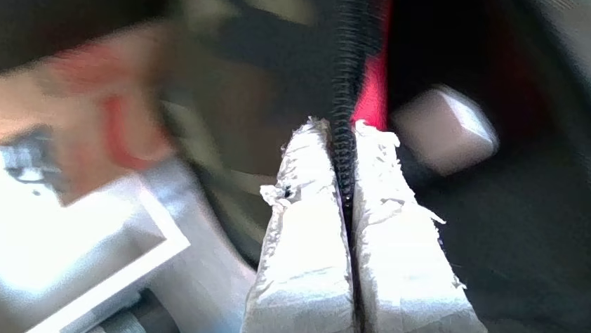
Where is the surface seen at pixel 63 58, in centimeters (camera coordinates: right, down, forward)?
(-23.1, -10.7, 45.2)

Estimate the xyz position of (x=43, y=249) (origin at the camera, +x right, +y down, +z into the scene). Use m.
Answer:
(-0.476, 0.156, 0.856)

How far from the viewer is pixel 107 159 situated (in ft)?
1.947

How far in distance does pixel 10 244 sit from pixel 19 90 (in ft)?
1.713

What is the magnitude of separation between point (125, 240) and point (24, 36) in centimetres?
60.2

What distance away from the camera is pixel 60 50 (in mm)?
441

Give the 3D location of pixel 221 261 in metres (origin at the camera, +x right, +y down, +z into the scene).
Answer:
(-0.161, 0.208, 0.989)

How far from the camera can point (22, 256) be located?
83.2 centimetres

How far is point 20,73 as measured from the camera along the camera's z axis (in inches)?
17.02

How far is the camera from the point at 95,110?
0.452 m

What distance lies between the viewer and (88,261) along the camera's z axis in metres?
0.888

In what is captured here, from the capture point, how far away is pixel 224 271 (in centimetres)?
100.8

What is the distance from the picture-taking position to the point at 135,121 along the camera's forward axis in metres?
0.538

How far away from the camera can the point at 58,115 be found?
434 mm

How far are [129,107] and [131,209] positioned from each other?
1.241 feet
